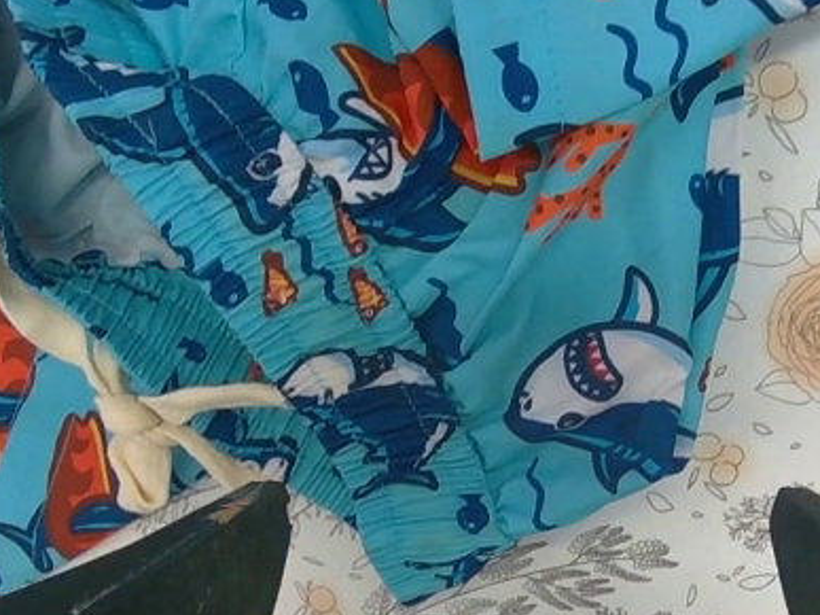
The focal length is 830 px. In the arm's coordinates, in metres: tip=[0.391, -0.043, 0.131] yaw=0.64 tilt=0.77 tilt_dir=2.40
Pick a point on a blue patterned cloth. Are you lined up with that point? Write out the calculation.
Blue patterned cloth: at (380, 153)
Where the gripper would land, going straight down: (584, 436)
Offset right in the image ≈ -0.051 m
Offset up in the image ≈ 0.073 m
Image right, in the arm's axes = (cos(yaw), sin(yaw)) = (cos(0.64), sin(0.64)) = (0.802, 0.597)
Image up, in the arm's axes = (-sin(yaw), cos(yaw)) = (-0.597, 0.802)
Move = offset right × image right + offset up × image up = -0.051 × (0.802, 0.597) + 0.073 × (-0.597, 0.802) = (-0.084, 0.028) m
New position = tip + move = (0.391, -0.043) + (-0.084, 0.028) = (0.307, -0.015) m
Length of the move = √((-0.084)² + 0.028²) = 0.089 m
Lined up (within 0.02 m)? 0.089 ≥ 0.02, so no
